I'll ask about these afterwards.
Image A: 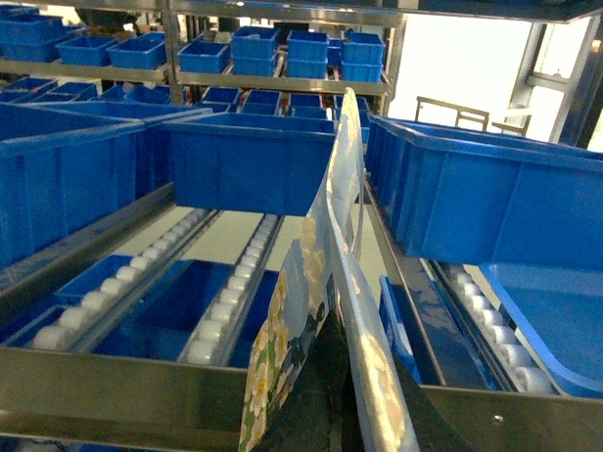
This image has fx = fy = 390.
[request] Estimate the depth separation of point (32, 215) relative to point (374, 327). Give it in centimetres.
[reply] Point (32, 215) sits 38.5 cm further back.
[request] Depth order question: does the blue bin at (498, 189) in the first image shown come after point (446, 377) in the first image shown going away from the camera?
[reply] Yes.
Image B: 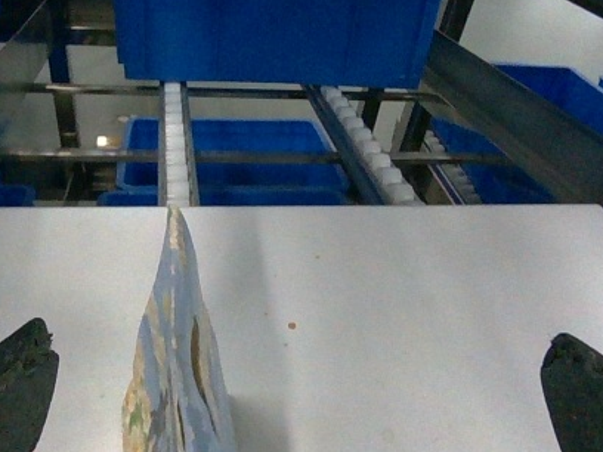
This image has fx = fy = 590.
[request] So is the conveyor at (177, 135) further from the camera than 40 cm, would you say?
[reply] Yes.
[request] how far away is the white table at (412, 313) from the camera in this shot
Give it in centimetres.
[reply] The depth is 40.6 cm.
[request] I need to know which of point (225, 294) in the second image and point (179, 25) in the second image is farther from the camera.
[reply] Probably point (179, 25) in the second image.
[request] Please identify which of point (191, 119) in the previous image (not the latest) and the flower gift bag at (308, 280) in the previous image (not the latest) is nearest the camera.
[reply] That's the flower gift bag at (308, 280) in the previous image (not the latest).
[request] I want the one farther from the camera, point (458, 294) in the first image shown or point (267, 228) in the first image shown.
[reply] That would be point (267, 228) in the first image shown.
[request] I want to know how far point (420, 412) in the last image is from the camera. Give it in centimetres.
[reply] It's about 35.0 cm away.
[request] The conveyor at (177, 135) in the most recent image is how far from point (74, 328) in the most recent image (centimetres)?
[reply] Approximately 36.5 cm.
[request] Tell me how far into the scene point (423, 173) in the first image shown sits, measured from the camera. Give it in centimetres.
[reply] Its depth is about 47.9 cm.
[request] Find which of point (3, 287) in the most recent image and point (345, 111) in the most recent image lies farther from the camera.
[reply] Farther: point (345, 111) in the most recent image
